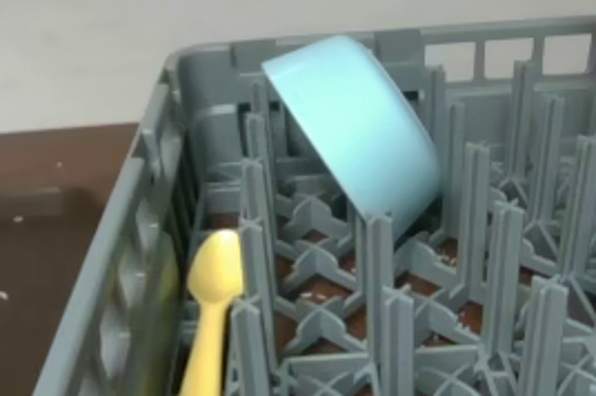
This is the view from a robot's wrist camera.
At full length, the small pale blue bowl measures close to 4.2 inches.
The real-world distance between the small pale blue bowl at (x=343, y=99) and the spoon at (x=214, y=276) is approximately 4.3 inches.
